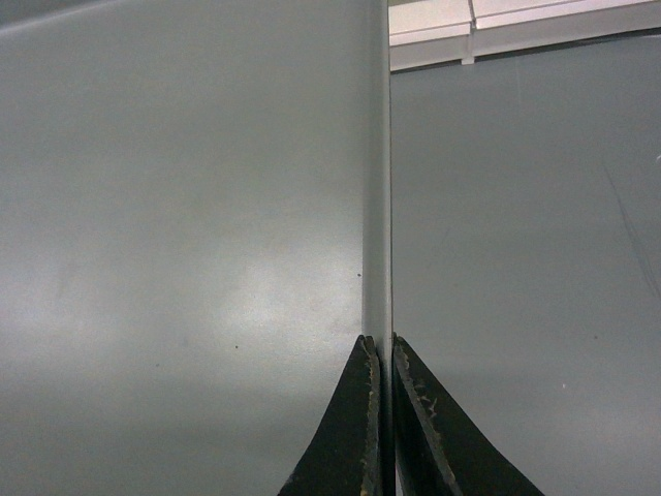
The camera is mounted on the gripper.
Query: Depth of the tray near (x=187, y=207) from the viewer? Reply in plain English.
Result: In this image, the depth of the tray near (x=187, y=207) is roughly 13.7 centimeters.
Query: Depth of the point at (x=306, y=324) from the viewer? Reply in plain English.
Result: In this image, the depth of the point at (x=306, y=324) is roughly 11.2 centimeters.
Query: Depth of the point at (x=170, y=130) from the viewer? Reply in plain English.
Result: In this image, the depth of the point at (x=170, y=130) is roughly 15.2 centimeters.
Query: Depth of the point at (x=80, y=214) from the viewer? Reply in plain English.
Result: In this image, the depth of the point at (x=80, y=214) is roughly 14.9 centimeters.
